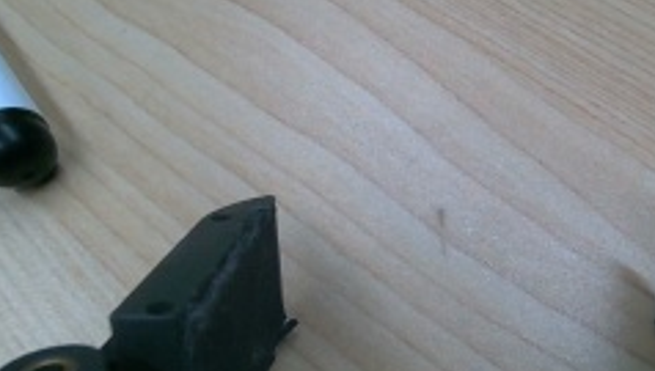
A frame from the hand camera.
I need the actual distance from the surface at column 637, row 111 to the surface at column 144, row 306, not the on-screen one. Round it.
10 centimeters
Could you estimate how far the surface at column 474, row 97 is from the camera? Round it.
13 centimeters
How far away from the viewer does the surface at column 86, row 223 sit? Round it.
12 centimeters
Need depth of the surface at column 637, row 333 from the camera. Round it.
10 centimeters
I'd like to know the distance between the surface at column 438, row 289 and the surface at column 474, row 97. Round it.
4 centimeters
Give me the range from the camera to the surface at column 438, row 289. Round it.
11 centimeters
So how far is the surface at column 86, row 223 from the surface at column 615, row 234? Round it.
10 centimeters
